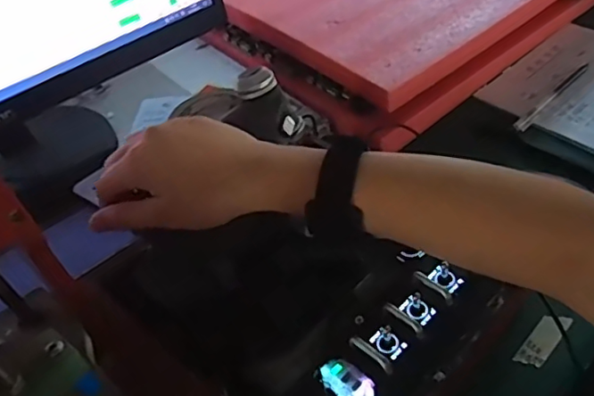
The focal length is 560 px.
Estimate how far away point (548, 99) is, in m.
0.64
